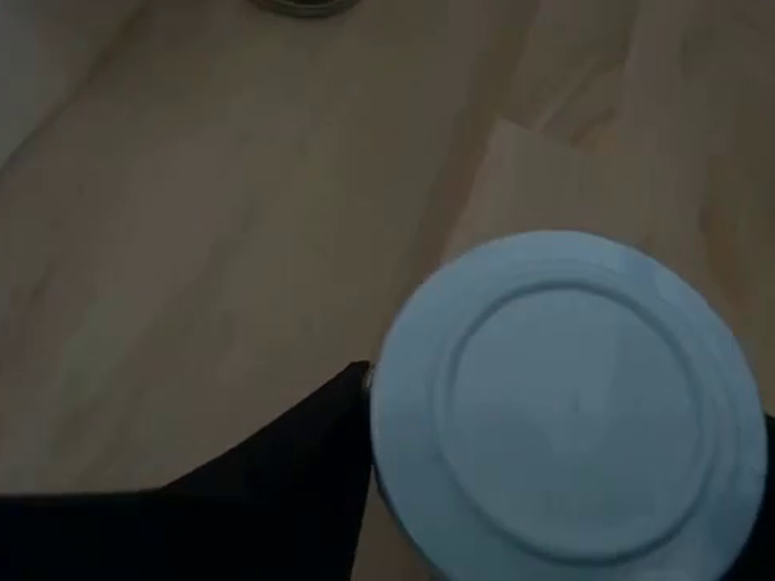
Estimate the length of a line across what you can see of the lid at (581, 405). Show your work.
Physical size: about 4.7 cm
Edge pixels: (372, 407), (759, 404)
Apparent size = sqrt((759 - 372)^2 + (407 - 404)^2) = 387 px
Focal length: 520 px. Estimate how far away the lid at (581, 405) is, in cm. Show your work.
Depth = focal length * physical size / apparent size = 520 * 4.7 / 387 = 6.3 cm
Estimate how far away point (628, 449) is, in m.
0.06
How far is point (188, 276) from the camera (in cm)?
16.4
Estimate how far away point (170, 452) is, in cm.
14.6
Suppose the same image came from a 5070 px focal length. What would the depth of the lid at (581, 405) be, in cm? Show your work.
Depth = focal length * physical size / apparent size = 5070 * 4.7 / 387 = 61.6 cm
